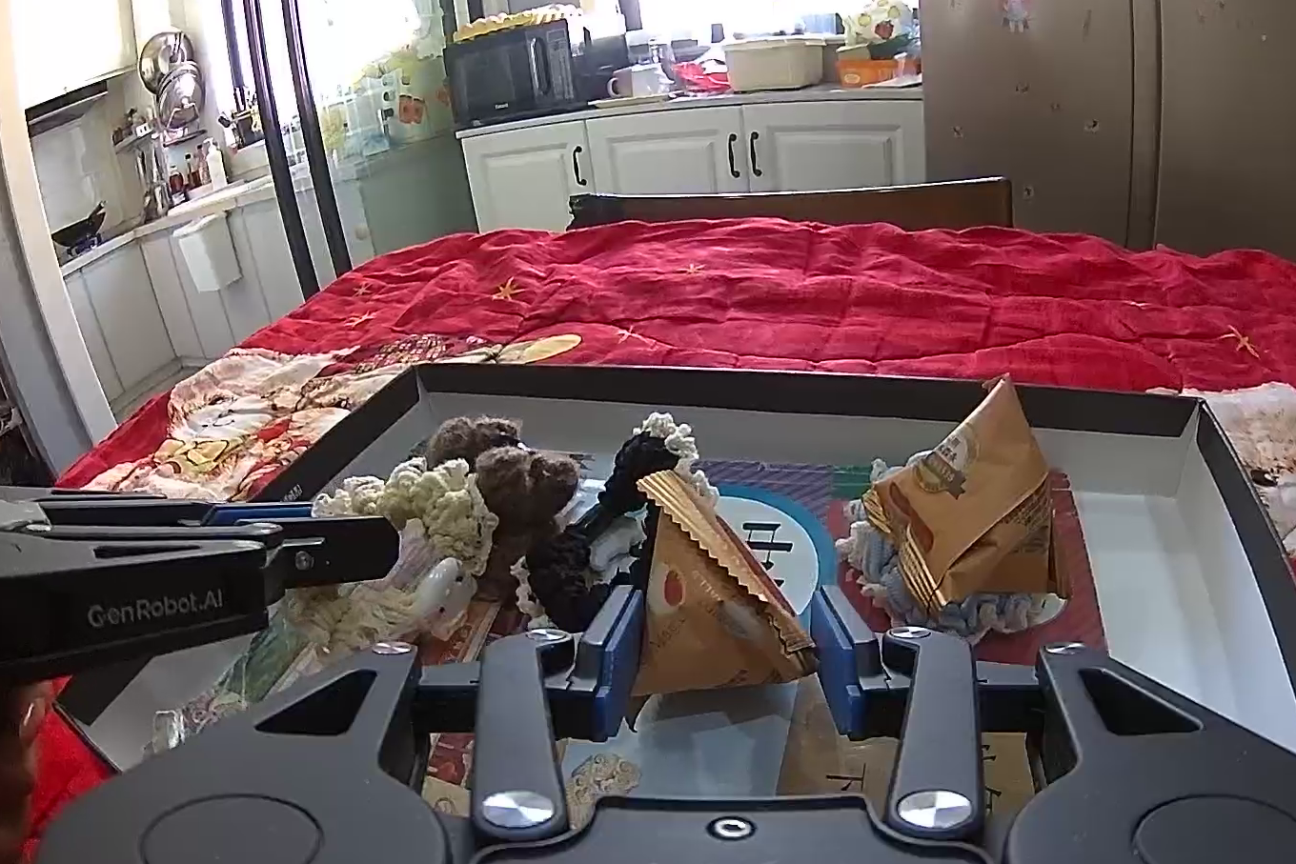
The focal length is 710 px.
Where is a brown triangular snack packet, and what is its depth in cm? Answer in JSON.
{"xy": [720, 623], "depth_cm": 13.4}
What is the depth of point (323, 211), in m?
1.612
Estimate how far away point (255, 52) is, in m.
1.294
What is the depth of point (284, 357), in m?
0.447
